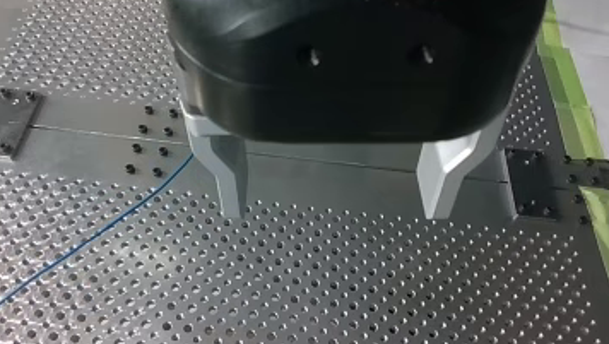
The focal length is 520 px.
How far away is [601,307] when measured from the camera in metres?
0.554

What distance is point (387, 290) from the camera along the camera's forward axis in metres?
0.537

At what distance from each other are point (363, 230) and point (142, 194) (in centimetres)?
24.8

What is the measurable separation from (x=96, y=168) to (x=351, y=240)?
0.974 feet

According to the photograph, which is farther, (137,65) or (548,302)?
(137,65)

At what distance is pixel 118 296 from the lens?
1.644 feet

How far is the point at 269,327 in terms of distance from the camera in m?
0.500

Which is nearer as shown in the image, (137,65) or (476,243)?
(476,243)

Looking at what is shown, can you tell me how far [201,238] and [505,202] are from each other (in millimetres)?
356

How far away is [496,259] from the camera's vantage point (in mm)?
573

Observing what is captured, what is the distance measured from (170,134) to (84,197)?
12.3 centimetres

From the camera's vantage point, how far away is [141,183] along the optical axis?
578 mm

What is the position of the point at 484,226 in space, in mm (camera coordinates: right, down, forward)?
(206, 63, 597)

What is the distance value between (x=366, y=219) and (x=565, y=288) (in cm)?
22.2

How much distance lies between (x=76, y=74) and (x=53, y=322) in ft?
1.072

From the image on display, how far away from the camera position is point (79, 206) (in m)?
0.554

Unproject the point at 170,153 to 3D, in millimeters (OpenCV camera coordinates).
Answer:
(-157, -22, 607)

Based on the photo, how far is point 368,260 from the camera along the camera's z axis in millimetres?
555

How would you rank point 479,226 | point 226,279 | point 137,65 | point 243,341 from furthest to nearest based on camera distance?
1. point 137,65
2. point 479,226
3. point 226,279
4. point 243,341

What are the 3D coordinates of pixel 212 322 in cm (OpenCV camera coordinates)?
(-8.8, 14.5, 49.6)

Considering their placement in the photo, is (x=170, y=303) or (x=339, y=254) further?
(x=339, y=254)

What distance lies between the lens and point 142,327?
48.6 cm

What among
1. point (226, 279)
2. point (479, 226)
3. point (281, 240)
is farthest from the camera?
point (479, 226)
